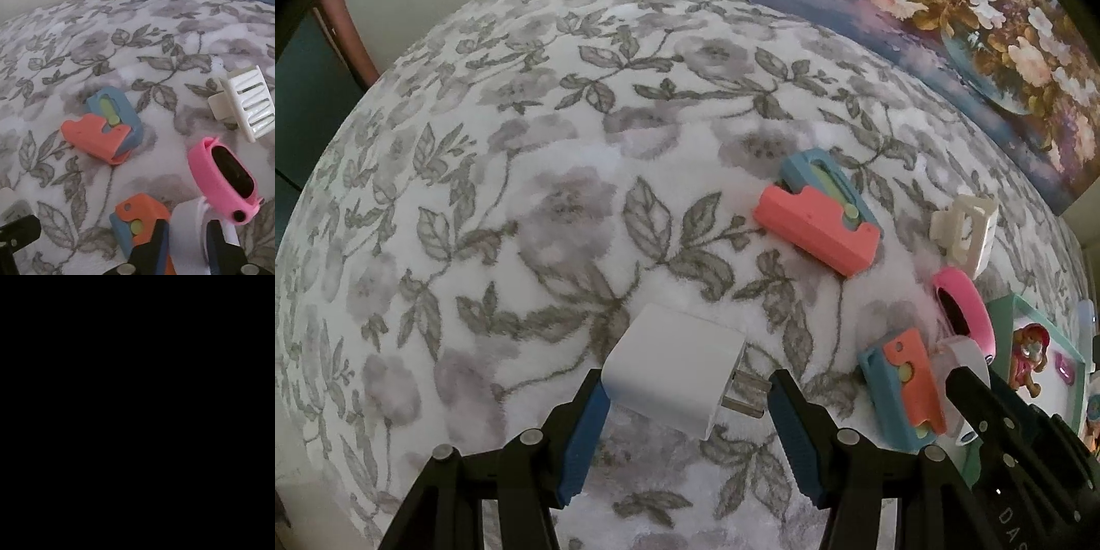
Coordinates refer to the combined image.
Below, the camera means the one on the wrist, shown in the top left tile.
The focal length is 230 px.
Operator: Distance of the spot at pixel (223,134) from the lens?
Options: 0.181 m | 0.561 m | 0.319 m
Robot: 0.181 m
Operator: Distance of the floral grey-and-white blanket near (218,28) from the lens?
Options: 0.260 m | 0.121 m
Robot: 0.260 m
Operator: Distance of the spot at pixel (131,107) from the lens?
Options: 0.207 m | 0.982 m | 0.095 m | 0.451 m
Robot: 0.207 m
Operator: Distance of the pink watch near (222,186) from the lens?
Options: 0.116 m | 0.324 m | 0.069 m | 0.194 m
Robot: 0.116 m
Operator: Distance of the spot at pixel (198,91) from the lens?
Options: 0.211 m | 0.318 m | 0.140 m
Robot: 0.211 m
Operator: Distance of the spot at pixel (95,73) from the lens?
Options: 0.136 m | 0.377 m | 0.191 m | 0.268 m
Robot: 0.268 m
